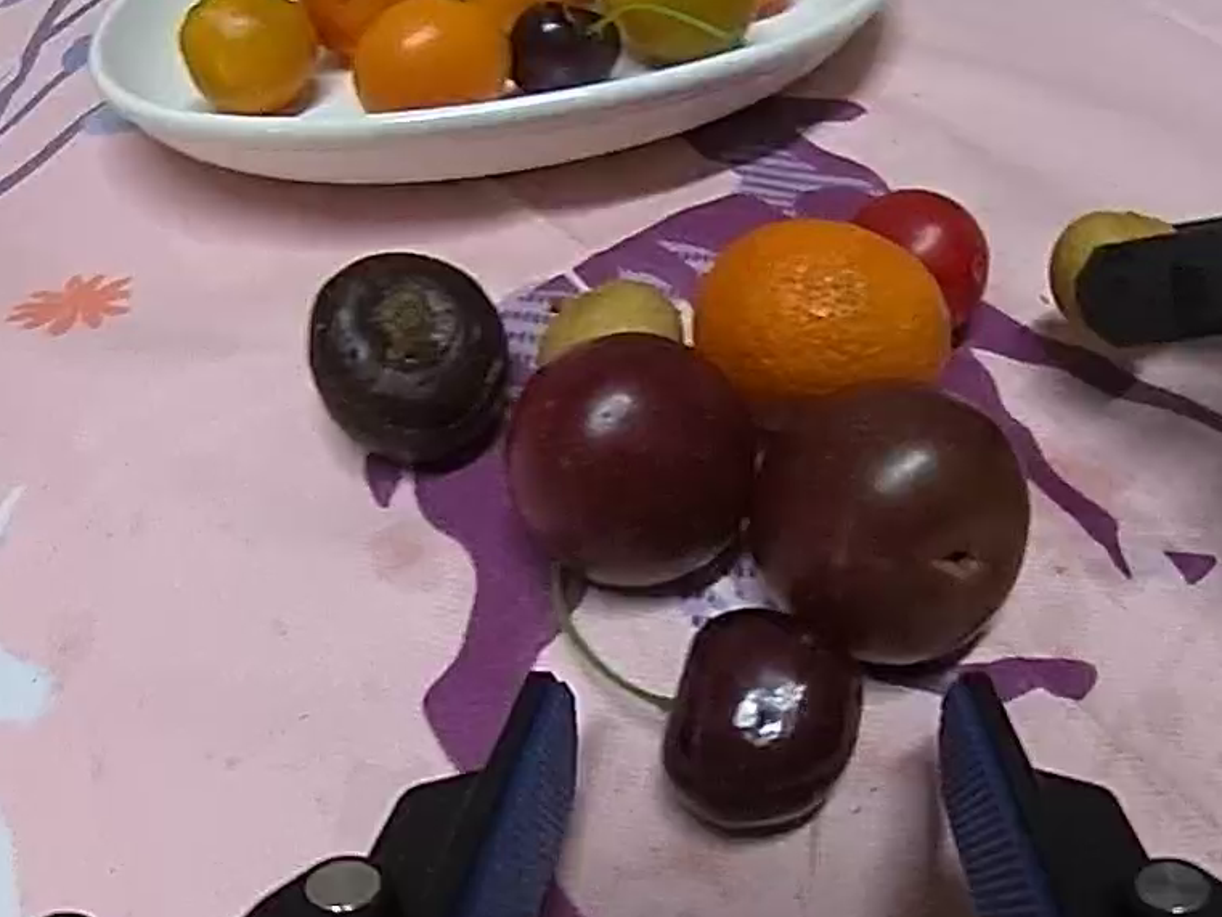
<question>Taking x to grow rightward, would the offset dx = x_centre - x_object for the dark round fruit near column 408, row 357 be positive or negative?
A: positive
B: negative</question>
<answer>A</answer>
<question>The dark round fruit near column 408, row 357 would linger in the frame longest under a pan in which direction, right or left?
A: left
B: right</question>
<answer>A</answer>
